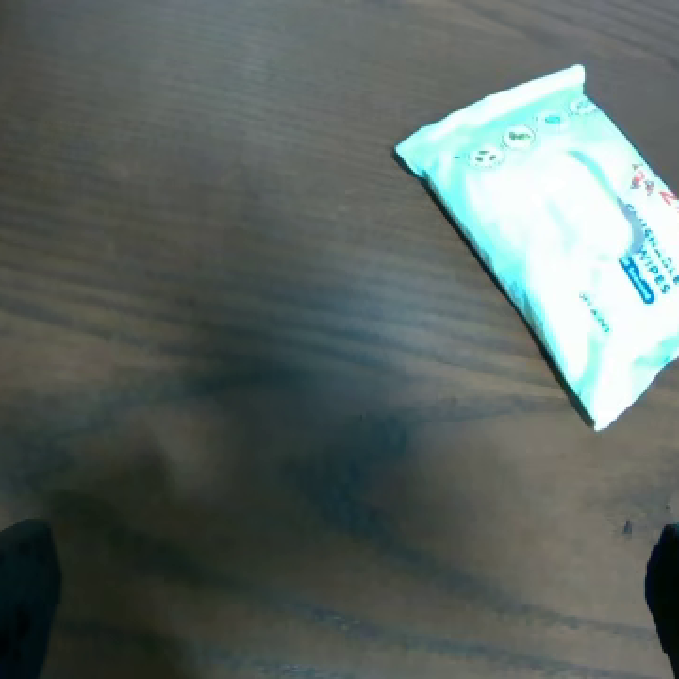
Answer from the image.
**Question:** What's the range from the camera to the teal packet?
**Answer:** 20.5 centimetres

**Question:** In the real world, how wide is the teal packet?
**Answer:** 6.4 centimetres

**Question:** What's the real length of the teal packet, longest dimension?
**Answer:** 12.2 centimetres

